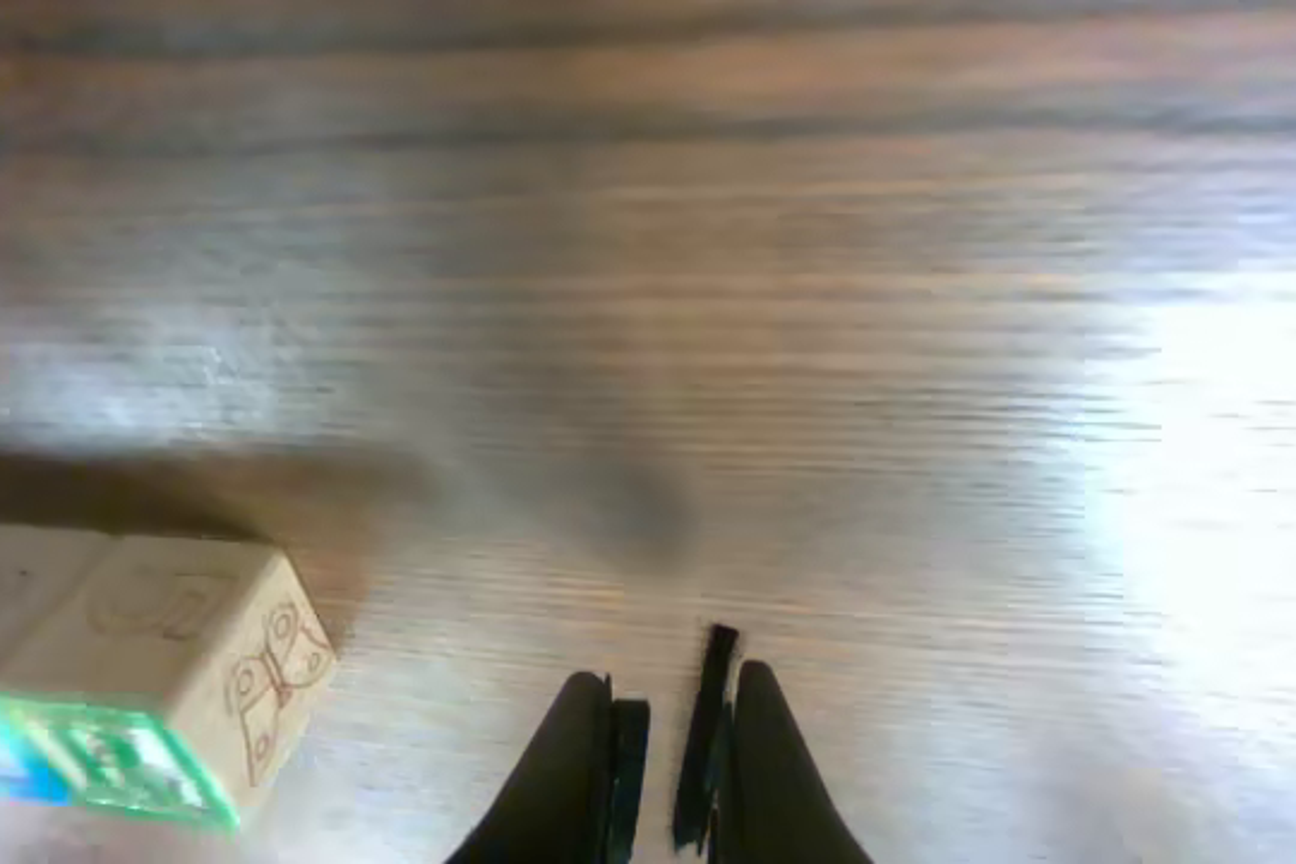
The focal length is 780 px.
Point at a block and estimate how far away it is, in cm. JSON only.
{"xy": [92, 668], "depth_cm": 10.2}
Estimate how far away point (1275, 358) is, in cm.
7.5
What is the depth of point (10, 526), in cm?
12.7
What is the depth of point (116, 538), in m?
0.122
